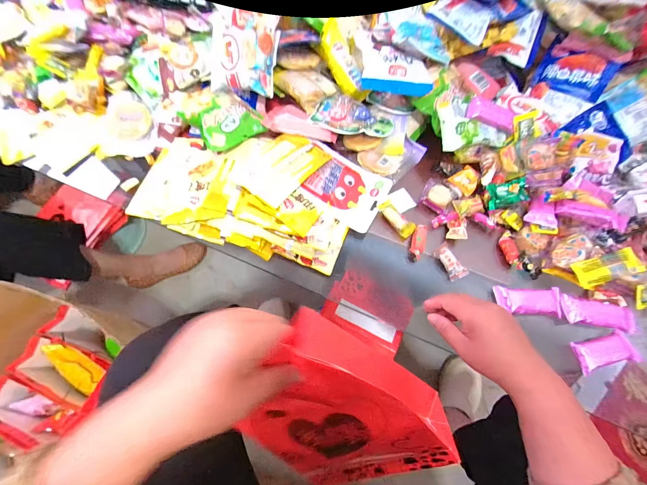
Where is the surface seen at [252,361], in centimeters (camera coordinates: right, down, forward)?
(-5.4, 9.1, 21.5)

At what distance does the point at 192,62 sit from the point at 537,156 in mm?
653

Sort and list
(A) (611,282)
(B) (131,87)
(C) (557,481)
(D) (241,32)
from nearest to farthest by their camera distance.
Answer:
(C) (557,481) → (A) (611,282) → (D) (241,32) → (B) (131,87)

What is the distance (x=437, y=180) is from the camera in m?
0.53

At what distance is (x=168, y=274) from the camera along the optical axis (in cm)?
90.2

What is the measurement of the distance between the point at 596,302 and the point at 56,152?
0.95 meters

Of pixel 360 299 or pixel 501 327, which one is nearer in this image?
pixel 501 327

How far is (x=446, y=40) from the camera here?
1.727 feet

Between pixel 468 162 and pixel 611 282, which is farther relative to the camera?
pixel 468 162

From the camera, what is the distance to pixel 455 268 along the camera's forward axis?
0.45 m

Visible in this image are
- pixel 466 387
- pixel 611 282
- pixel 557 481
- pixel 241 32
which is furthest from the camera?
pixel 466 387

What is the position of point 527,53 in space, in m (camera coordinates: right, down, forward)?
(0.363, -0.336, 0.503)

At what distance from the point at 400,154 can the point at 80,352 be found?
0.77 metres

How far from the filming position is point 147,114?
1.781 feet

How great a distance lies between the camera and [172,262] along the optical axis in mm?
905

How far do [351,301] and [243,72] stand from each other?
0.56 m

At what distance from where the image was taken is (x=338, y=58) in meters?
0.55

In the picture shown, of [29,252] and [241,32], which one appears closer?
[241,32]

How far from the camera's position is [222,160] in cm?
47.3

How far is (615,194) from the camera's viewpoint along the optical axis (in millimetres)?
487

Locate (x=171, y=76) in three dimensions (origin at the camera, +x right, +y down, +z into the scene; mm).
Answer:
(-299, -326, 556)

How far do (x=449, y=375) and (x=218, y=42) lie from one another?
925mm

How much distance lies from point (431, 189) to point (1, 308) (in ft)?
2.72
